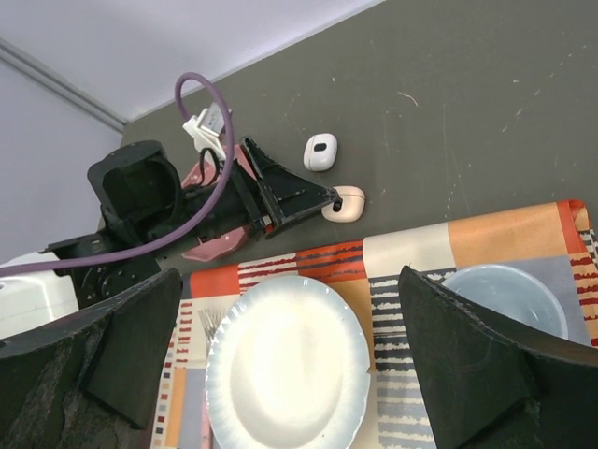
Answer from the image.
1. Say how much deeper pixel (48, 79) sits than pixel (452, 105). [inches] Number only.
13.1
2. What distance is there between pixel (364, 224) and pixel (550, 384)? [inches] Number only.
15.1
3. Ranking pixel (333, 370) and pixel (550, 384) by distance from the camera, which comes out farther?
pixel (333, 370)
4. What's the additional depth of pixel (364, 224) compared with pixel (297, 431)? [inches] Number only.
2.6
5. So how far away from us is pixel (254, 413) in this picture? [inches] Number only.
16.0
6. What's the straight distance from pixel (452, 105) over to pixel (254, 413)? [inches] Number only.
16.8
